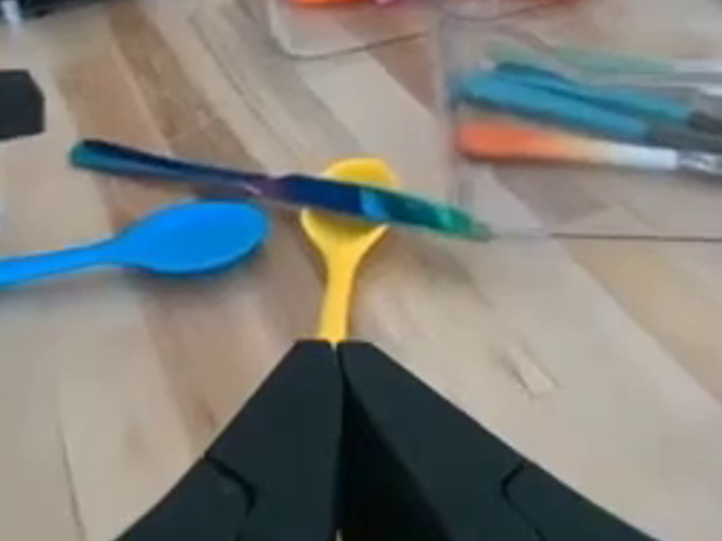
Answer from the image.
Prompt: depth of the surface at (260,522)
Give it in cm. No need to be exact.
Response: 7cm

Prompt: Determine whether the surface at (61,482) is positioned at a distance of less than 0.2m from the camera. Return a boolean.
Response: False

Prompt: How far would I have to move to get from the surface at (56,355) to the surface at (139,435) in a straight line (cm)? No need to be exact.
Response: 6cm

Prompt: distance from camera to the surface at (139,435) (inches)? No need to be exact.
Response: 13in

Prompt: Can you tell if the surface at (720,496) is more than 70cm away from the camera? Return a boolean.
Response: False

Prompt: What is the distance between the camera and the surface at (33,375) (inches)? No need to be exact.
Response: 14in

